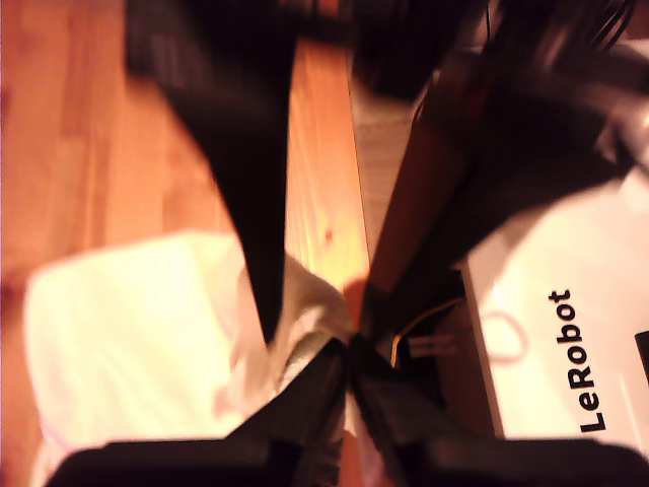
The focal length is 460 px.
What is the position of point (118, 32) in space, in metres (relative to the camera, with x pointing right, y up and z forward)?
(-0.219, 0.222, 0.464)

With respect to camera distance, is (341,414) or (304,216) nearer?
(341,414)

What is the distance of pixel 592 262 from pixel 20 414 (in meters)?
0.491

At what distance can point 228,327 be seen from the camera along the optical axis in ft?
1.241

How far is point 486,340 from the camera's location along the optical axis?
39.4cm

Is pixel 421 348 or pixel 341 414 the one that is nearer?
pixel 341 414

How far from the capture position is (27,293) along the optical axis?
37.4 centimetres

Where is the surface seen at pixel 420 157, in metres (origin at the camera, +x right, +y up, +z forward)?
(0.023, 0.026, 0.127)

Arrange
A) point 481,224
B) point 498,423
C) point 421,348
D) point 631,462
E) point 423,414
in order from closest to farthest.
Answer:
point 631,462, point 423,414, point 481,224, point 498,423, point 421,348

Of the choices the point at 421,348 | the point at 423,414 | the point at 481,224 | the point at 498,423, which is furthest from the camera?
the point at 421,348

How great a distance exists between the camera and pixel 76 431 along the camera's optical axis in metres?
0.344

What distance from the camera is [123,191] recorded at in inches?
16.15

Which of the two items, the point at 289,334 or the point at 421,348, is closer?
the point at 289,334

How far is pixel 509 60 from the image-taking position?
0.322 feet

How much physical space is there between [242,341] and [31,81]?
1.061ft

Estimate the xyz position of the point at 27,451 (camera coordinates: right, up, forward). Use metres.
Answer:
(-0.226, -0.146, 0.336)

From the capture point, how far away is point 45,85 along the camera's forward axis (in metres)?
0.437

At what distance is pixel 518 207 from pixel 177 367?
0.324 metres

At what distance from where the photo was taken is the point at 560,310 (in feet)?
1.328

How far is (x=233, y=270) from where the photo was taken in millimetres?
395

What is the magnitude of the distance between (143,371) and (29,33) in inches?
14.08

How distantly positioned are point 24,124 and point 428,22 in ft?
1.507

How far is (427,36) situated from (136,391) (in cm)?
35.3
